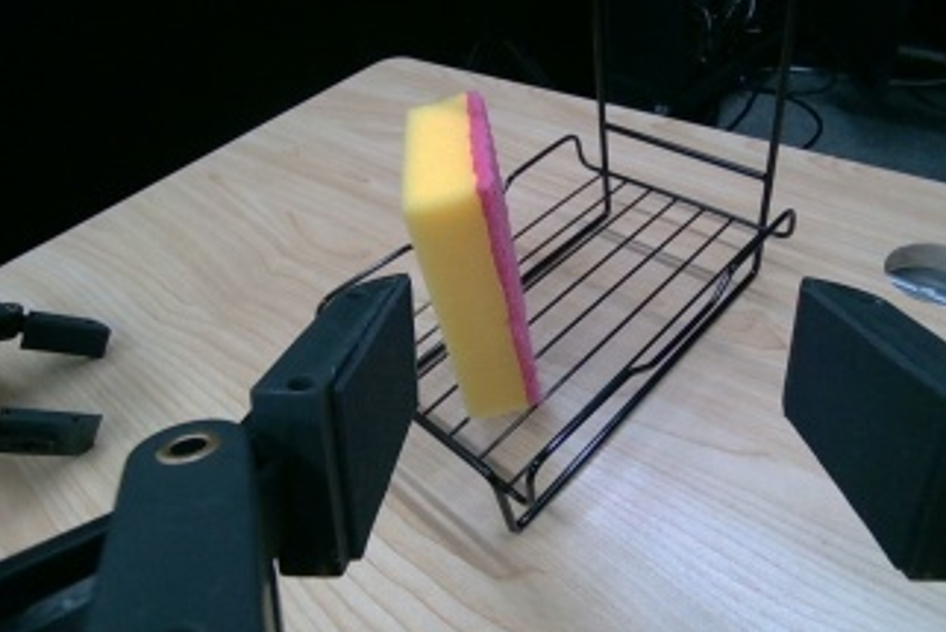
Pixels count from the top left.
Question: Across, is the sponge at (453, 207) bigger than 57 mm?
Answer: nope

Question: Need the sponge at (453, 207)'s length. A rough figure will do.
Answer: 123 mm

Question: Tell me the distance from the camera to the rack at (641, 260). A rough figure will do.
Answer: 379 mm

